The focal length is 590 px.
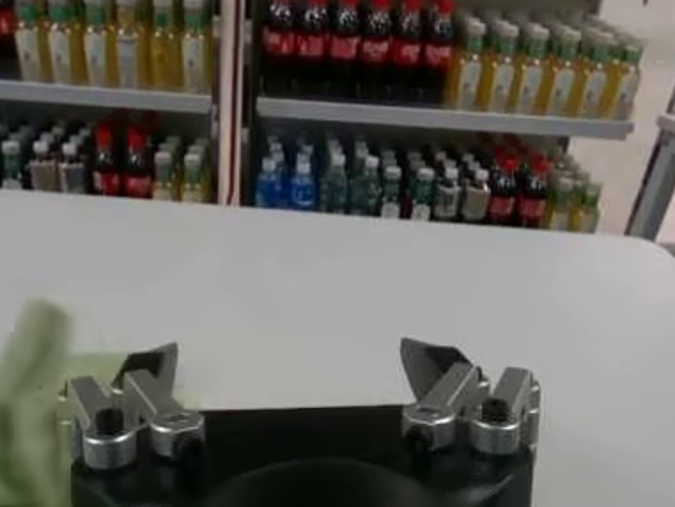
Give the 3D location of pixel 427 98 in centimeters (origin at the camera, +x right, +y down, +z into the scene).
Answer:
(20.6, -35.6, 137.8)

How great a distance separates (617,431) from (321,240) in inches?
11.02

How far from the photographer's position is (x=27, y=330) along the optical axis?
0.343 m

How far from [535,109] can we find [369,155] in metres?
0.410

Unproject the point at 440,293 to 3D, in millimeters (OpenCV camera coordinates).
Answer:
(80, 32, 466)

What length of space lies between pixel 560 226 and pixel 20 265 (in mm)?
1332

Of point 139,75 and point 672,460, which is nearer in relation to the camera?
point 672,460

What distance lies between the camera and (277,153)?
1460 mm

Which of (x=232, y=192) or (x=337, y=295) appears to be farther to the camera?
(x=232, y=192)

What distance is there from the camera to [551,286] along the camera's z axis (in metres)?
0.497

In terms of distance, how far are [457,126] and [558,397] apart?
3.549 feet

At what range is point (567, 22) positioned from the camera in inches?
56.98

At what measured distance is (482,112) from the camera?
1.372 m

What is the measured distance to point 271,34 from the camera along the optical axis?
4.180 feet

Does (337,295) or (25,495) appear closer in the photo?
(25,495)

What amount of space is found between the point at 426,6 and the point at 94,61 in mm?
743

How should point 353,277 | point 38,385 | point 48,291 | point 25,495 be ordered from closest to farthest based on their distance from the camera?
point 25,495
point 38,385
point 48,291
point 353,277

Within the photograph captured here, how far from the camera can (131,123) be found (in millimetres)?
1441

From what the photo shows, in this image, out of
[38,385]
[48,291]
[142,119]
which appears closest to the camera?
[38,385]

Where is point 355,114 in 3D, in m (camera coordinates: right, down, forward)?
(0.037, -0.309, 1.326)

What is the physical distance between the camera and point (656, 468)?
322mm

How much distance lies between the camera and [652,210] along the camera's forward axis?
1307 mm

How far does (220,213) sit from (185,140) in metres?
1.017
